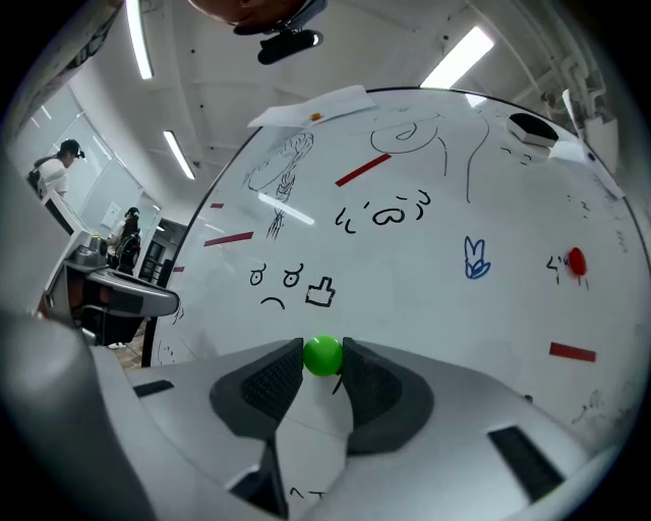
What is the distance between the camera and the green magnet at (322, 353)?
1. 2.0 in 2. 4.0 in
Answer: 2
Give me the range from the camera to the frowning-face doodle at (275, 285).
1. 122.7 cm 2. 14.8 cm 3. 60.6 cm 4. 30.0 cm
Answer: 2
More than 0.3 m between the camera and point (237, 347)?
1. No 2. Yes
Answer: 1
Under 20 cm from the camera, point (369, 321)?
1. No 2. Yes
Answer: 2
